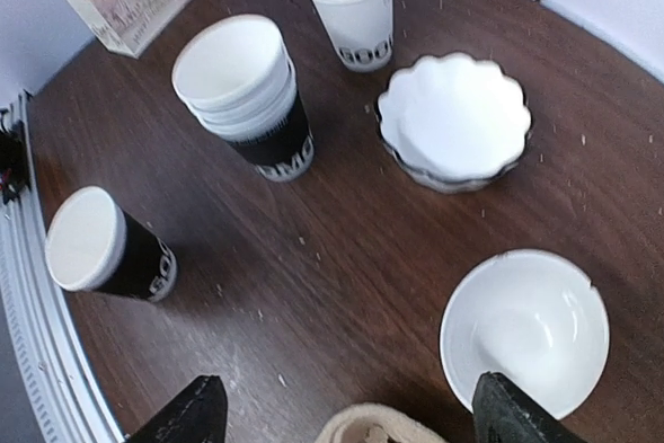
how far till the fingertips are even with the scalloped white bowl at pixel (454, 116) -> About 29.7 centimeters.
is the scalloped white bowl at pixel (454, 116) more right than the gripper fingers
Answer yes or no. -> Yes.
